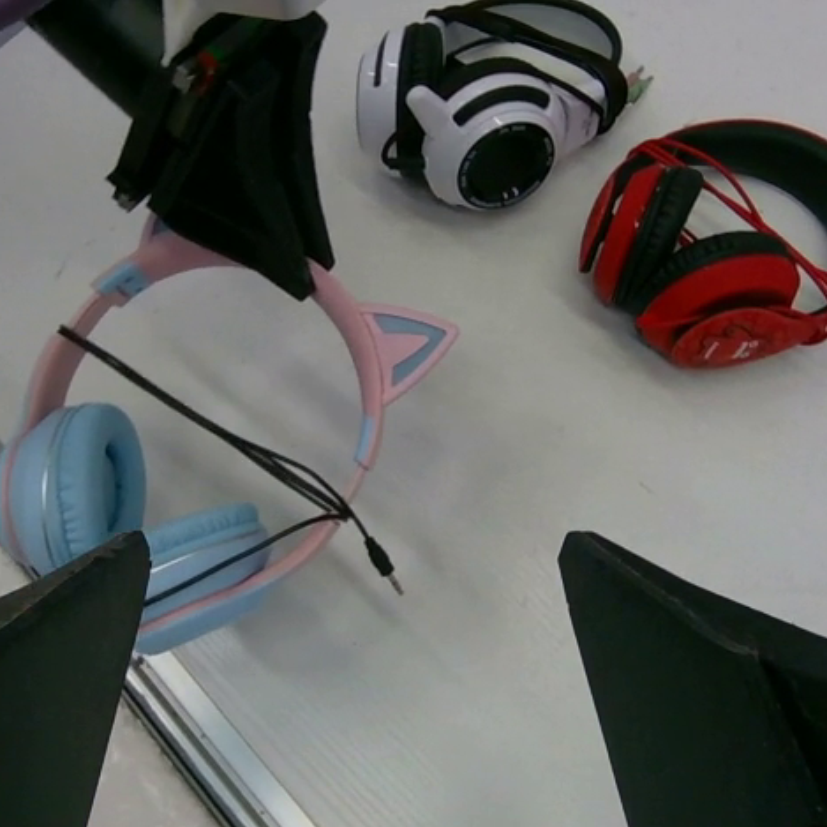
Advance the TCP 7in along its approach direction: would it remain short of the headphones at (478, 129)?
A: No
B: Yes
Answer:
B
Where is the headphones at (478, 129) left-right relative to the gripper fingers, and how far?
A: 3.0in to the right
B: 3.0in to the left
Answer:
A
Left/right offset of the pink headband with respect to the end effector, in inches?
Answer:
0.8in to the right
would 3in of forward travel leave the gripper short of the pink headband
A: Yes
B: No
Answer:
A
